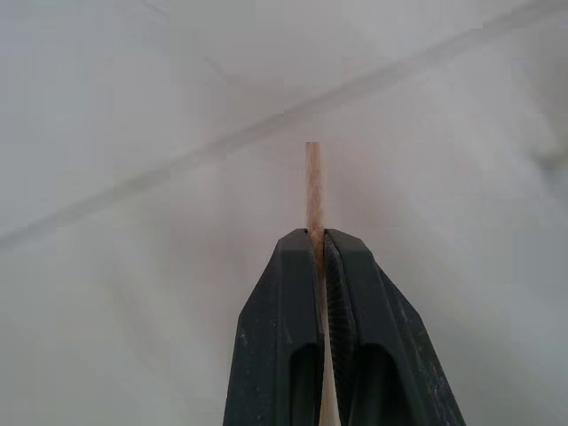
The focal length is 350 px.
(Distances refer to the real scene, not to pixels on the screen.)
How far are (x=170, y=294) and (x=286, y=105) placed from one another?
8.6cm

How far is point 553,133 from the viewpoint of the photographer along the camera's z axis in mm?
129

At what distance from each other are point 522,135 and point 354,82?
0.067 meters

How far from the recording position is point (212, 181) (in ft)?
0.459

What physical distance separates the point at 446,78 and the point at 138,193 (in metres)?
0.132

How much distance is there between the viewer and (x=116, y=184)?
0.467 feet

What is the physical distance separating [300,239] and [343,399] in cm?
3.6

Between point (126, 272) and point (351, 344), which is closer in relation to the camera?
point (351, 344)

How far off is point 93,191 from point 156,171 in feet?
0.089

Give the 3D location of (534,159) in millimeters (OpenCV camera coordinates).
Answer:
(93, -20, 129)

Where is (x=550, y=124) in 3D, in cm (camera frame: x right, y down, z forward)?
(10.0, -3.3, 13.0)

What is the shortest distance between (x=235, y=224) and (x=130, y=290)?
4.7cm

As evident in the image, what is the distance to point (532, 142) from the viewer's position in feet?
0.426

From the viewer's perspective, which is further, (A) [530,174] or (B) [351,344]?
(A) [530,174]

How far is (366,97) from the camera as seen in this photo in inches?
5.52

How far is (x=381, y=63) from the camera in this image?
0.143m

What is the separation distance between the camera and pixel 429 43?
0.142 m

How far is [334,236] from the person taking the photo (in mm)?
88

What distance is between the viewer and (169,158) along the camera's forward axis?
143 millimetres

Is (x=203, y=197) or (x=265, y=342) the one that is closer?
(x=265, y=342)

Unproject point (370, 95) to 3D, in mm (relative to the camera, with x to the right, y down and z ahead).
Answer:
(35, -47, 140)
